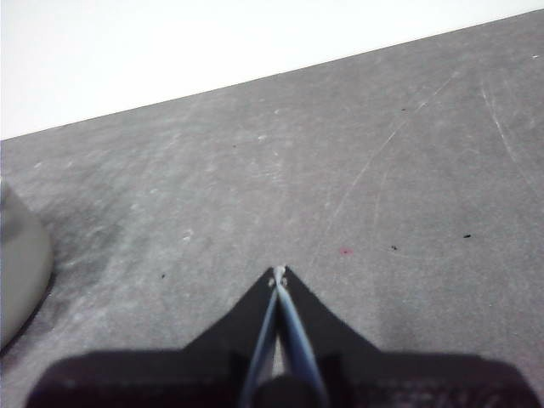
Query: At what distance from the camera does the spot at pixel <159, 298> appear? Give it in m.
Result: 0.31 meters
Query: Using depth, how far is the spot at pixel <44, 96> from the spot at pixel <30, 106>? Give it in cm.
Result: 5 centimeters
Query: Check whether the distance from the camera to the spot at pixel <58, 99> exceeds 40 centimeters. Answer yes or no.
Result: Yes
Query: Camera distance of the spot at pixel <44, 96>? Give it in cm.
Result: 79 centimeters
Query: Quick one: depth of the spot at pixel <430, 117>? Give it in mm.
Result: 441 millimeters
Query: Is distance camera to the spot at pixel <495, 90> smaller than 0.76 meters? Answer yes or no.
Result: Yes
